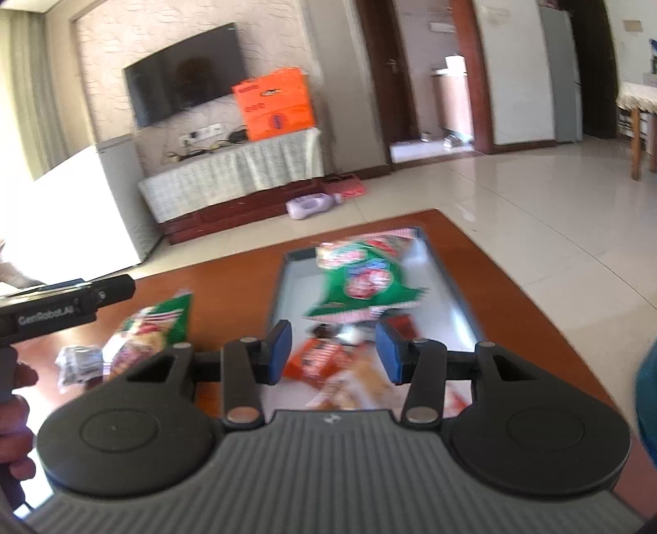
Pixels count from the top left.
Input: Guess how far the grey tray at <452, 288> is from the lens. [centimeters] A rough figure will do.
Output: Looking through the camera, the grey tray at <452, 288> is about 26cm away.
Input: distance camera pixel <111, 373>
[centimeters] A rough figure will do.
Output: From the viewpoint of this photo, pixel <111, 373> is 23cm away.
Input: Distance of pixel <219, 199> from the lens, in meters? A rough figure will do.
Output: The camera sees pixel <219, 199> at a depth of 1.87m.
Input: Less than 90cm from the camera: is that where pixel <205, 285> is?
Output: yes
